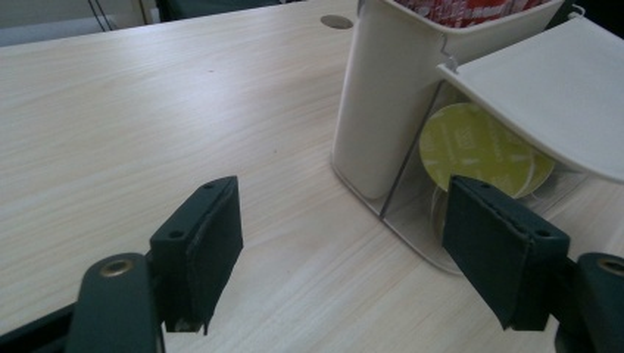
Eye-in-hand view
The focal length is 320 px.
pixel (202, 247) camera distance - 0.07m
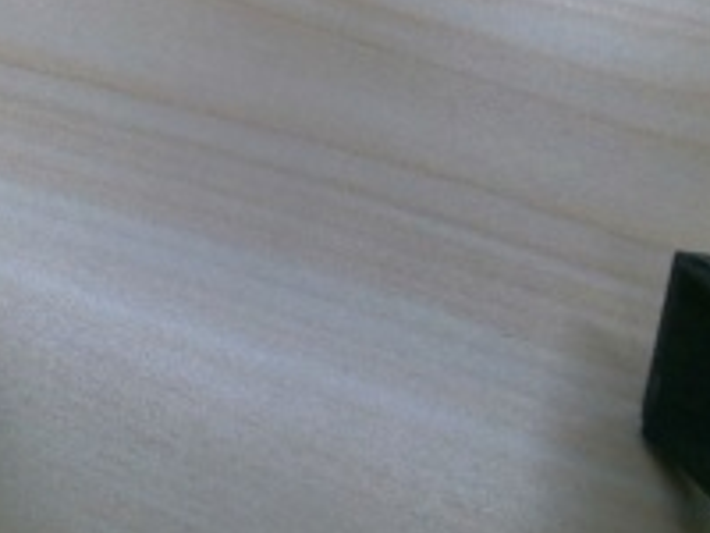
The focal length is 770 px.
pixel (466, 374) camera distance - 0.13m
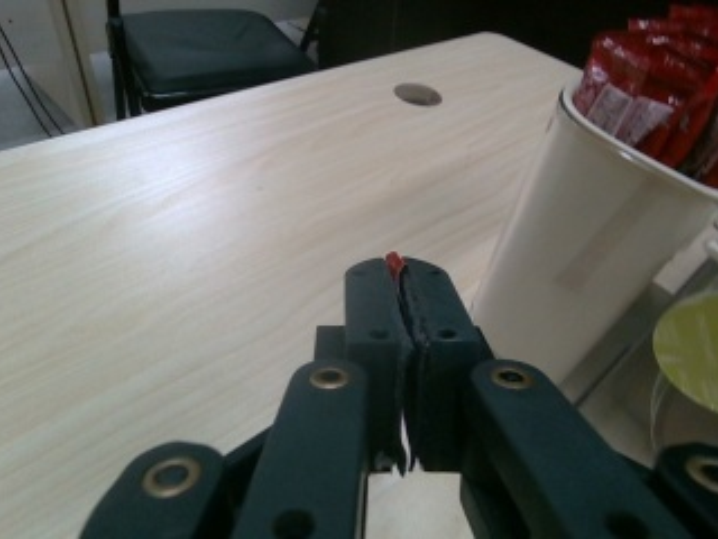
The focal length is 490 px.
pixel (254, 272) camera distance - 0.28m
